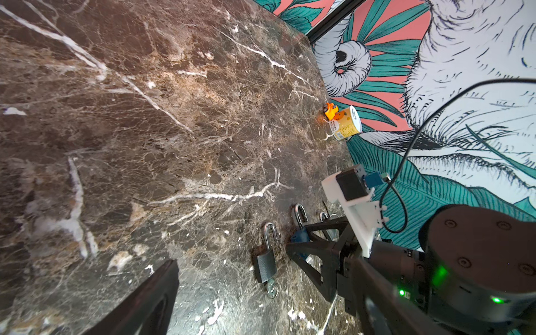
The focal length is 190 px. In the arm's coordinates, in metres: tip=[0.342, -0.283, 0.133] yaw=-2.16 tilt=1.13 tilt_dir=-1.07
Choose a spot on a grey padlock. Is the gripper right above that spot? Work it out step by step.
Grey padlock: at (265, 261)
Where the gripper would land: (169, 268)
Error right in the image ~ 0.109 m
Error up in the image ~ 0.004 m
Image right, in the arm's axes = (cos(yaw), sin(yaw)) = (cos(-2.16), sin(-2.16)) = (-0.556, -0.831)
Image up, in the arm's axes = (-sin(yaw), cos(yaw)) = (0.831, -0.556)
Move = error right * image right + error up * image up = 0.109 * (-0.556, -0.831) + 0.004 * (0.831, -0.556) = (-0.057, -0.093) m
Goal = tip + move = (0.342, -0.283) + (-0.057, -0.093) = (0.285, -0.376) m
Length of the move = sqrt((-0.057)**2 + (-0.093)**2) = 0.109 m
Lined up (within 0.02 m)? 0.109 >= 0.02, so no
